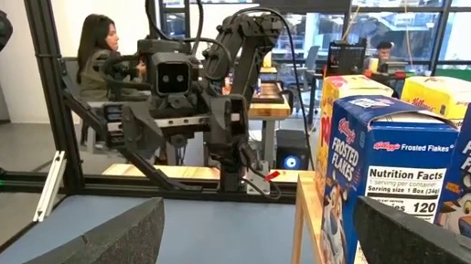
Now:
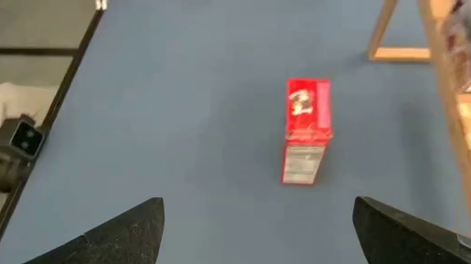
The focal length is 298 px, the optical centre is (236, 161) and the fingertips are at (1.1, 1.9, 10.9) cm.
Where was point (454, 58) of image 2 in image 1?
out of view
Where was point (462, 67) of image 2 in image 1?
out of view
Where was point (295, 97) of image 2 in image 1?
out of view
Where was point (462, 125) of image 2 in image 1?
out of view
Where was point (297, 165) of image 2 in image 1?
out of view
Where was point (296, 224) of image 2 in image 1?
out of view
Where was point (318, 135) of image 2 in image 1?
out of view
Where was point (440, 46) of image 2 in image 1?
[321, 263]
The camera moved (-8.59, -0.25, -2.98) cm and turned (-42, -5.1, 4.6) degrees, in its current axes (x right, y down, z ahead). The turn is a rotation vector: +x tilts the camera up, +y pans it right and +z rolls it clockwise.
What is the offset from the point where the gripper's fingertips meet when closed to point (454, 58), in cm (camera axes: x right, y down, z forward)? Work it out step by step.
Match in image 1: out of view, so can't triangulate
Depth by eye ~ 22.9 cm
Right of the camera ~ 17.0 cm
Down from the camera ~ -8.1 cm
From the fingertips = (right, down, depth) - fingertips = (17.0, -8.1, 22.9) - (1.1, 1.9, 10.9) = (15.9, -10.0, 12.0) cm
Between the fingers? no
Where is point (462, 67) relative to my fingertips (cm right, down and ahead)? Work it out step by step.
Match in image 1: out of view, so can't triangulate
Depth by eye ~ 21.9 cm
Right of the camera ~ 16.9 cm
Down from the camera ~ -7.1 cm
From the fingertips = (right, down, depth) - fingertips = (16.9, -7.1, 21.9) - (1.1, 1.9, 10.9) = (15.8, -9.0, 11.0) cm
Between the fingers? no
